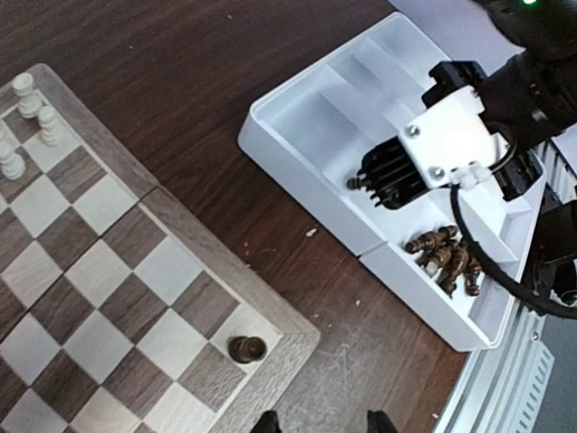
depth check: the point at 236,342 beyond the point at 565,324?
[A] Yes
[B] No
B
Camera-wise, the point at 136,217 or the point at 429,56, which is closer?
[A] the point at 429,56
[B] the point at 136,217
B
Let me know the depth of the point at 140,152.
[A] 47.2 centimetres
[B] 25.9 centimetres
B
If I'm looking through this camera, how far away is the point at 354,207?
[A] 25.6 centimetres
[B] 41.7 centimetres
A
